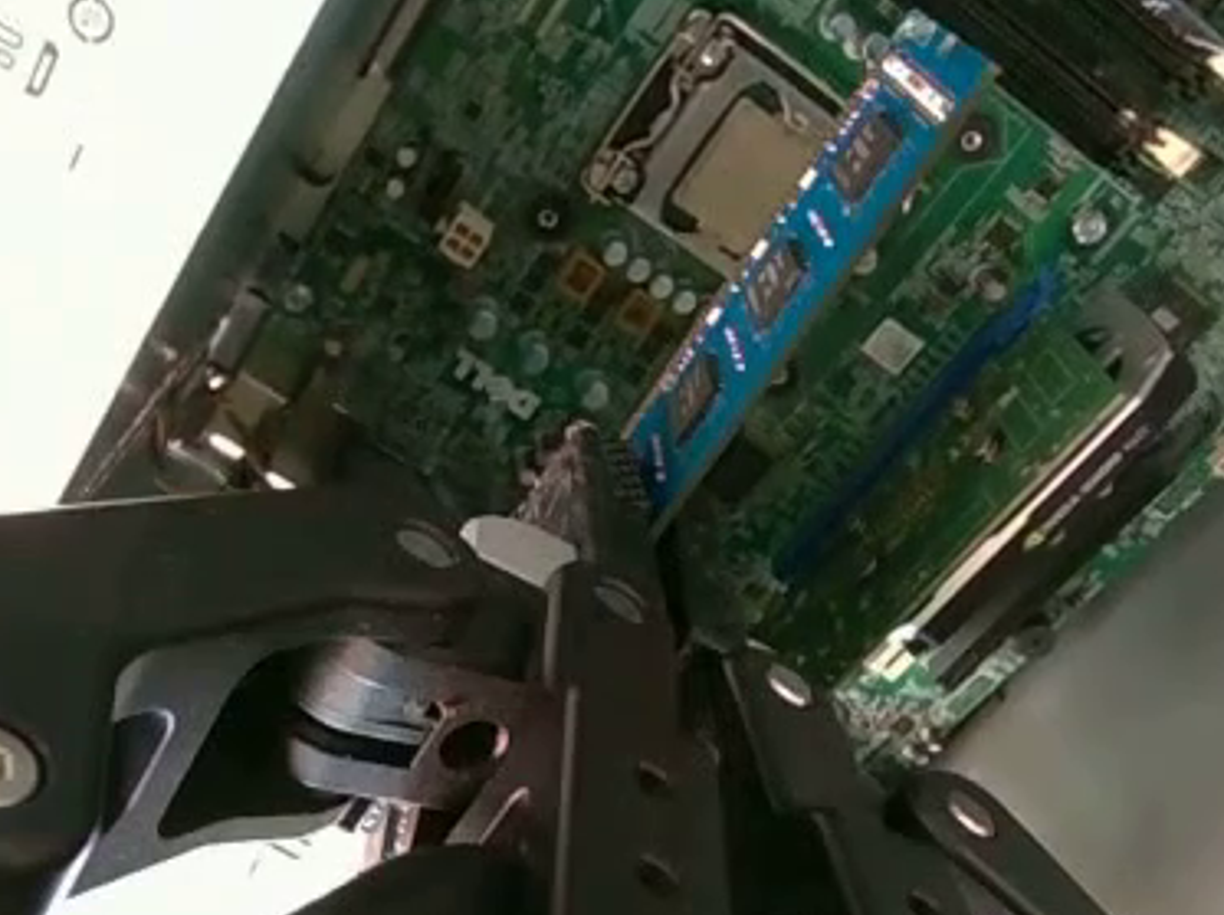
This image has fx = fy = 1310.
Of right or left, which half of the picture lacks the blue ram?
left
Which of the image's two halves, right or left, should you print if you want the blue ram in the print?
right
